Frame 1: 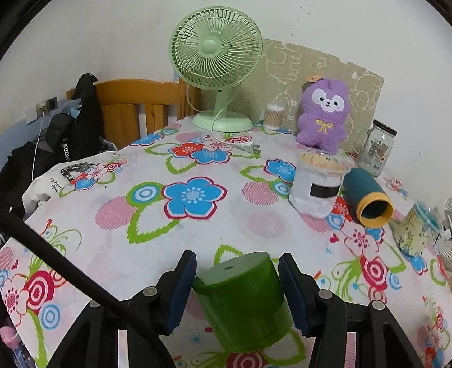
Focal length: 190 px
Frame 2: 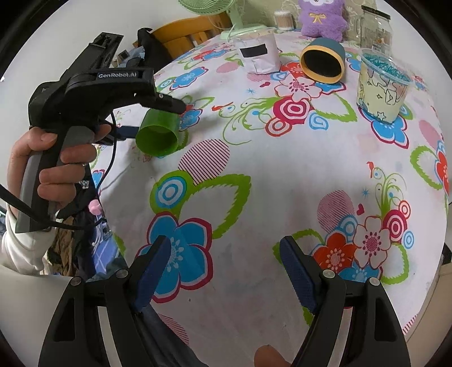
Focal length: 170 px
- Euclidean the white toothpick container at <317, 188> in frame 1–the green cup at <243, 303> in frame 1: 175 mm
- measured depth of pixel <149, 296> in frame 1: 69 mm
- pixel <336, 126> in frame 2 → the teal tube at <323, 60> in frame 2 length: 146 mm
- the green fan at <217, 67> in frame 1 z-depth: 364 mm
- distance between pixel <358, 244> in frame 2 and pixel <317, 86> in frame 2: 211 mm
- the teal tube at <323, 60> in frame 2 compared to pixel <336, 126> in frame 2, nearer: pixel <336, 126> in frame 2
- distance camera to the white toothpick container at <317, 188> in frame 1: 212 mm
